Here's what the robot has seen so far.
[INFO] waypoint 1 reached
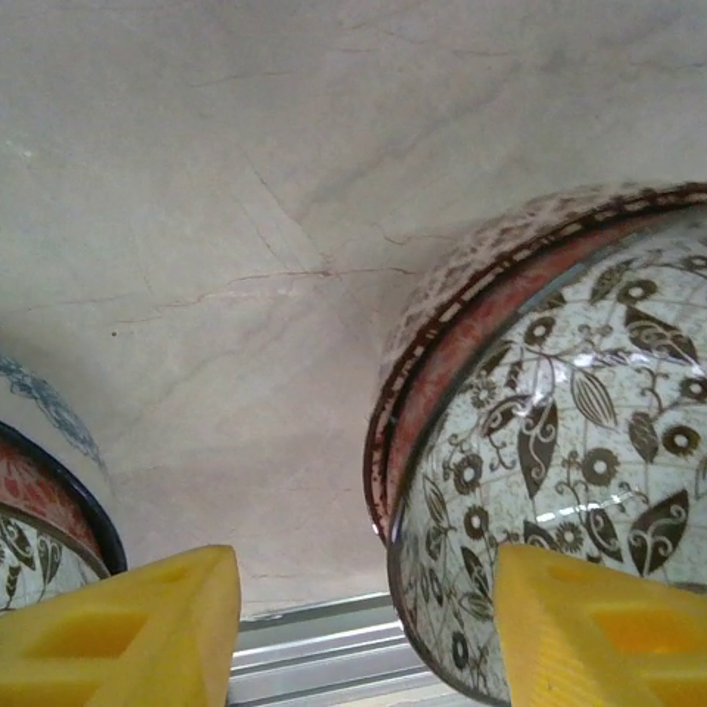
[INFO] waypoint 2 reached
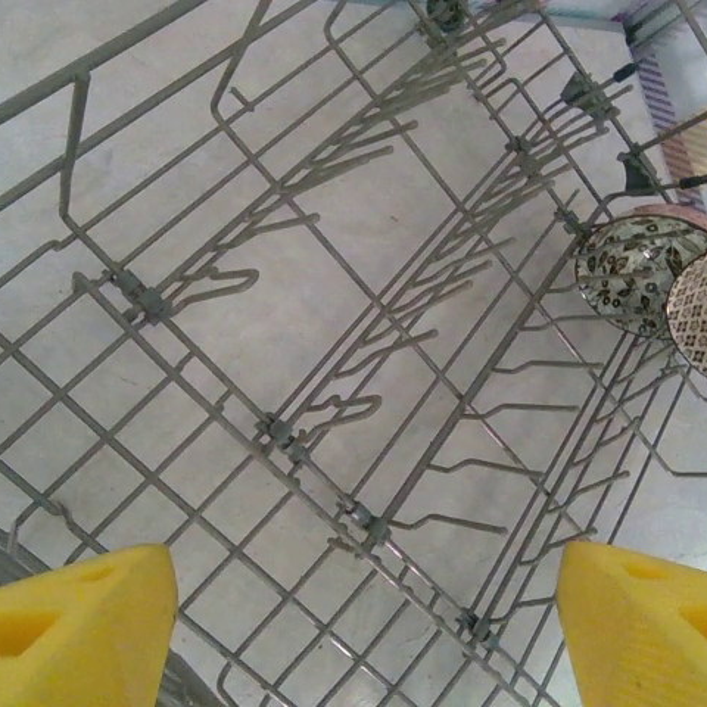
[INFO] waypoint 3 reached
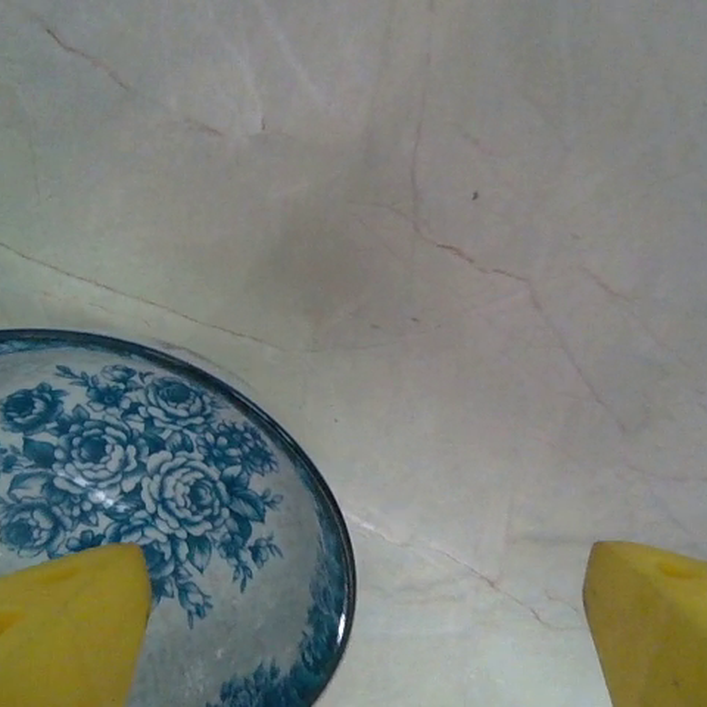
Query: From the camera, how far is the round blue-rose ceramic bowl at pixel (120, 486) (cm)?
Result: 16.4
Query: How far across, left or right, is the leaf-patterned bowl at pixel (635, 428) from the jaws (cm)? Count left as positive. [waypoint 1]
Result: -6.9
